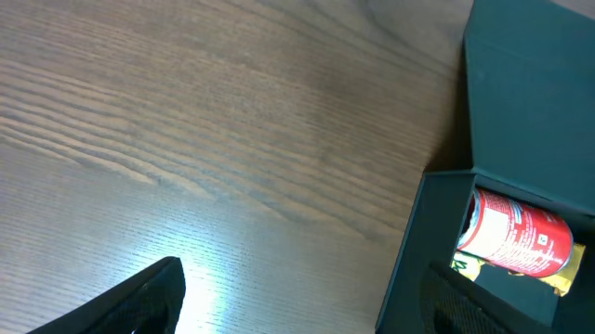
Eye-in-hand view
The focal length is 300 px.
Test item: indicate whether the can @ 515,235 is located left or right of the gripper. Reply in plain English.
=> The lateral correction needed for the can @ 515,235 is to the right.
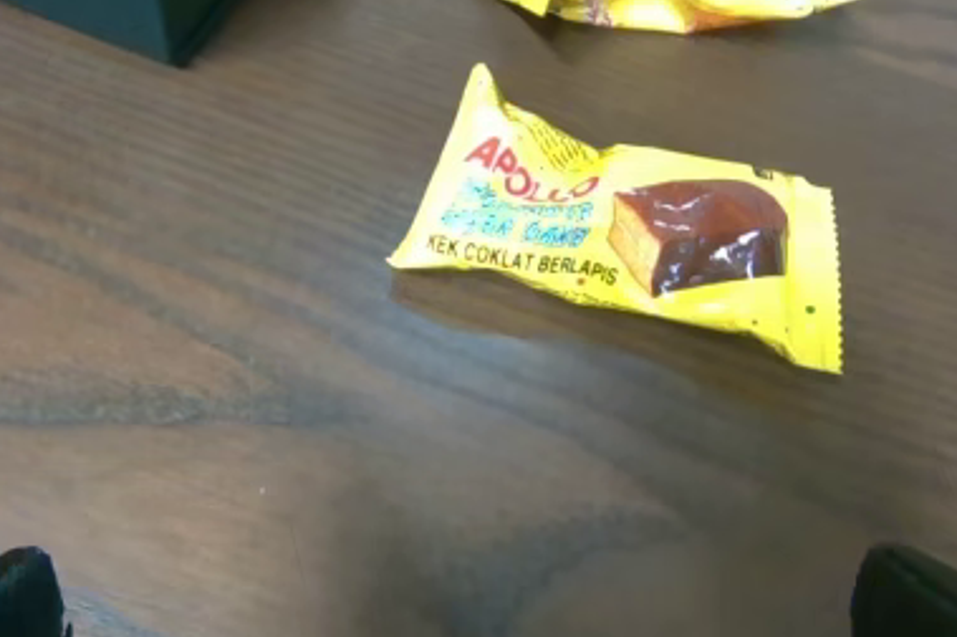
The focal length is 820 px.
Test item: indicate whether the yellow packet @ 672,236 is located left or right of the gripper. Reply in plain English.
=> The lateral correction needed for the yellow packet @ 672,236 is to the right.
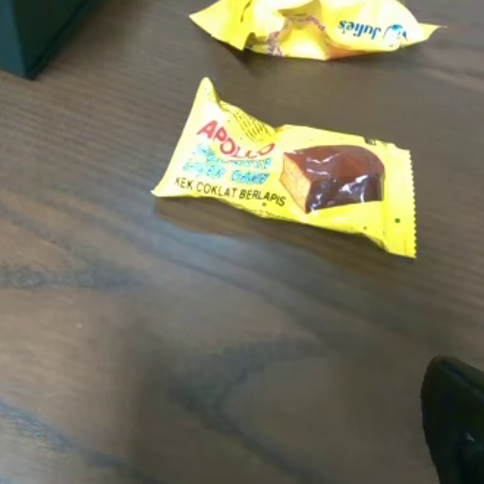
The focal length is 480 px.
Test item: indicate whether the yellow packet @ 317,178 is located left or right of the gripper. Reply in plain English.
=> The lateral correction needed for the yellow packet @ 317,178 is to the right.
